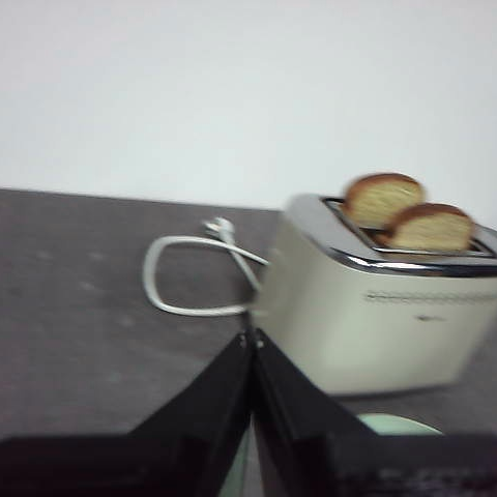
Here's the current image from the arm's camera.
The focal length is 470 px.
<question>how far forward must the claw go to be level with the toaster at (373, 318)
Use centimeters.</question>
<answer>27.2 centimeters.</answer>
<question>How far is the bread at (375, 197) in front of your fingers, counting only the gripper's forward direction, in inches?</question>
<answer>14.4 inches.</answer>
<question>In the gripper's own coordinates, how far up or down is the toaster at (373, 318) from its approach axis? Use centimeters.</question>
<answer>14.2 centimeters down.</answer>
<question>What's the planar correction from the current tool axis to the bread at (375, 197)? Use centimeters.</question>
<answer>13.0 centimeters right, 5.0 centimeters down.</answer>
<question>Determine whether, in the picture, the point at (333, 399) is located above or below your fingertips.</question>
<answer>Below.</answer>
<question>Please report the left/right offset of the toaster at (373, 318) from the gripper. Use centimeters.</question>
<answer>11.4 centimeters right.</answer>
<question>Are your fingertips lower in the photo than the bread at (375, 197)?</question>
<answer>Yes.</answer>
